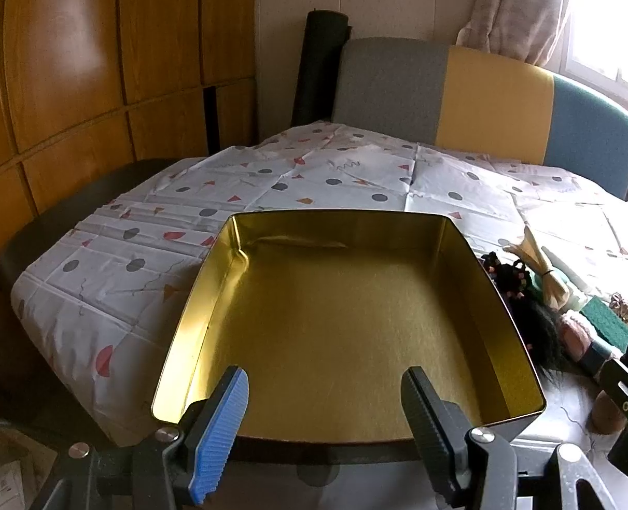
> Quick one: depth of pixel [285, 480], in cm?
18.4
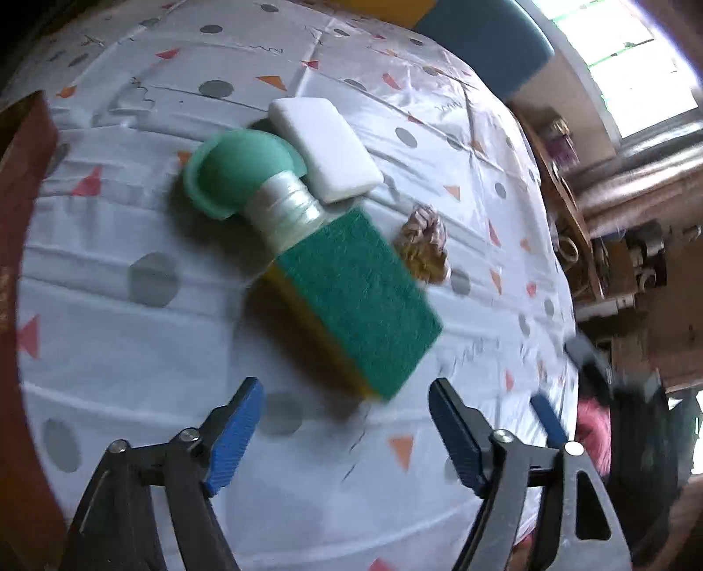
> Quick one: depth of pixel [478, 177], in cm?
30.6
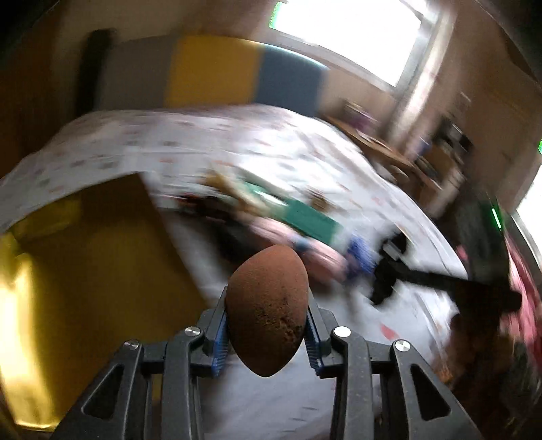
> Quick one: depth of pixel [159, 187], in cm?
32.2
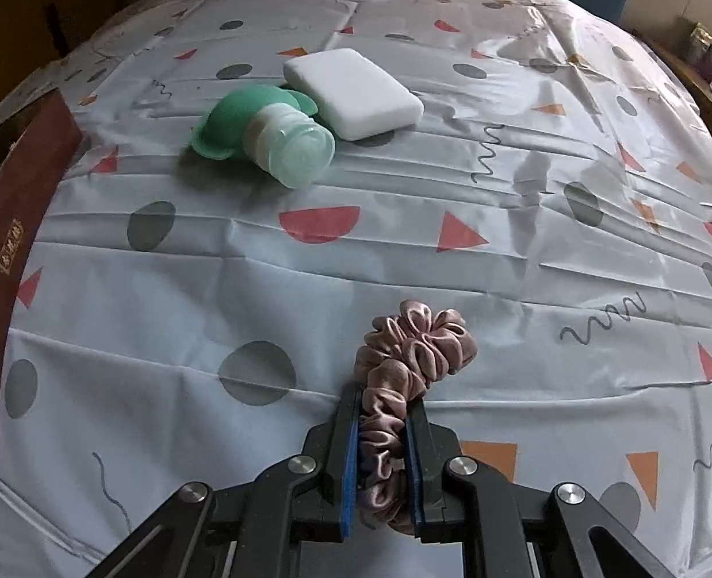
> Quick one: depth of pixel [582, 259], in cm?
16.4
